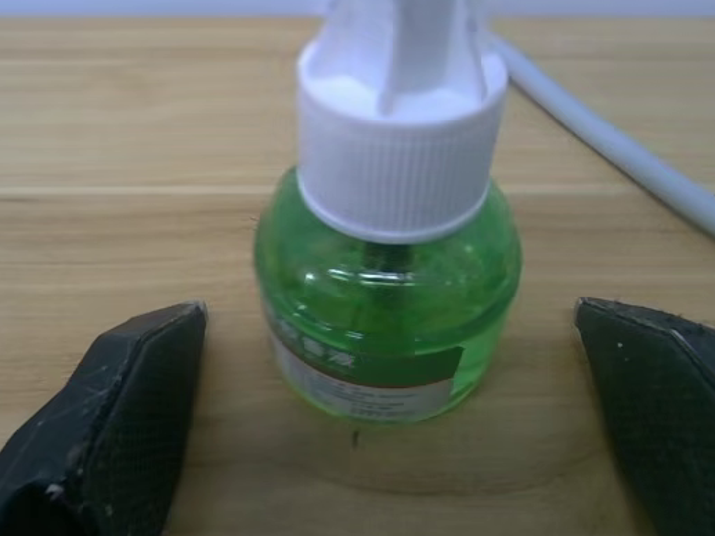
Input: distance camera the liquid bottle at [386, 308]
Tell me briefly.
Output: Estimated at 3.0 in.
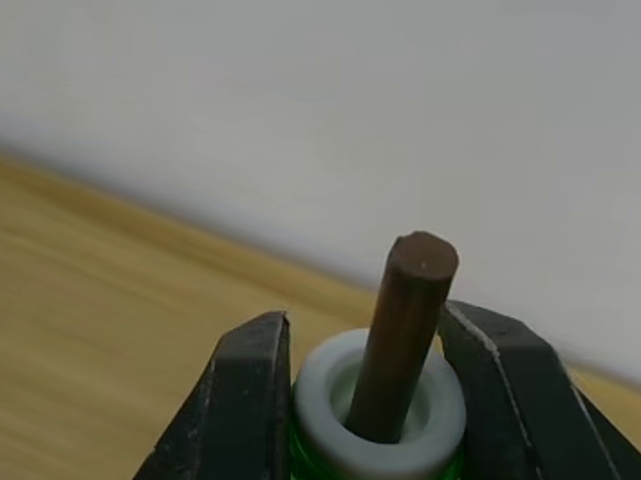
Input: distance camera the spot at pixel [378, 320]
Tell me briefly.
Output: Estimated at 3.0 in.
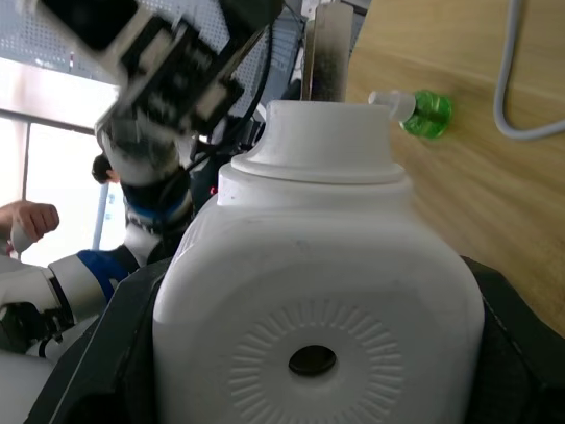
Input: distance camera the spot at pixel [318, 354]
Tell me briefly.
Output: Estimated at 2.8 in.
